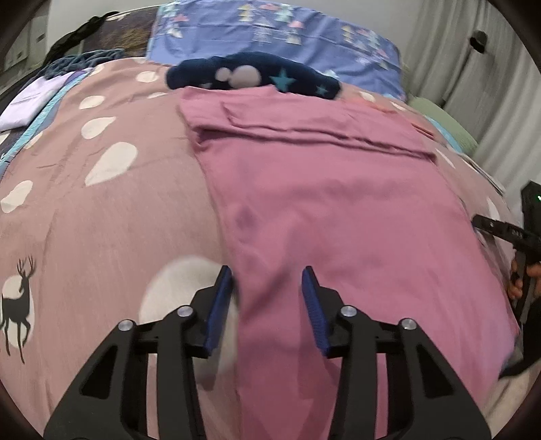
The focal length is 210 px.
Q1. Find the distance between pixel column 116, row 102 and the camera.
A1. 303 millimeters

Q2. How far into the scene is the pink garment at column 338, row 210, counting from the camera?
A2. 159 millimeters

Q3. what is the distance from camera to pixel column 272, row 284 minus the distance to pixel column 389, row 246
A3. -36 millimeters

